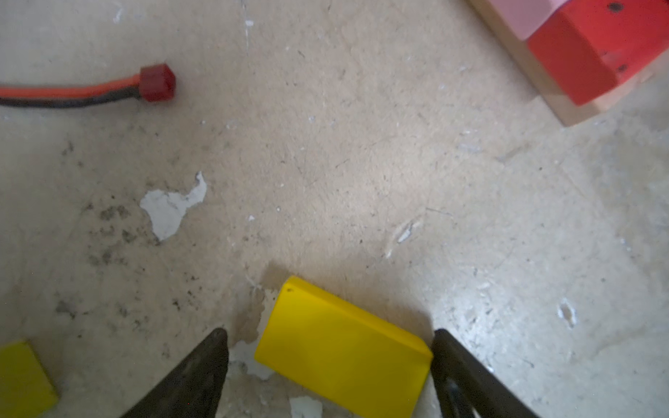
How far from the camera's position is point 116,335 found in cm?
10.2

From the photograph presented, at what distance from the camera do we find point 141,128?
10.7 cm

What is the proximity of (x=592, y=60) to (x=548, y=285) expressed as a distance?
0.08 m

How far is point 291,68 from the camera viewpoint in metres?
0.11

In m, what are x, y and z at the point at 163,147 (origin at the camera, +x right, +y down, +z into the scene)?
(-0.076, -0.026, 0.106)

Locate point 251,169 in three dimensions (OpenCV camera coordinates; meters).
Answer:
(-0.036, -0.016, 0.105)

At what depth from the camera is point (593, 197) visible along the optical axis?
0.339 feet

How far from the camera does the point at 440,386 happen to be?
0.294 ft

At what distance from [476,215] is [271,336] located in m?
0.09

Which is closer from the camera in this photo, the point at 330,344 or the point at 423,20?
the point at 330,344

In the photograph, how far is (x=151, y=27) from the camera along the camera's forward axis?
0.360ft

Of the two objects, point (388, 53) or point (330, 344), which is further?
point (388, 53)

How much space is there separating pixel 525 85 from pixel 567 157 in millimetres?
34

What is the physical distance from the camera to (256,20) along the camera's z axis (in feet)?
0.36

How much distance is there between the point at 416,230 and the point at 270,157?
0.07 m

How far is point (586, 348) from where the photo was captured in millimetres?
100

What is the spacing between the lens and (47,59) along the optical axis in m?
0.11

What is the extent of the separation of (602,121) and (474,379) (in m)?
0.11

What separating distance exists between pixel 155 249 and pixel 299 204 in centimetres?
6.4

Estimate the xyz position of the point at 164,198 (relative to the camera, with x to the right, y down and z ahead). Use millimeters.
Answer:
(-74, -4, 105)
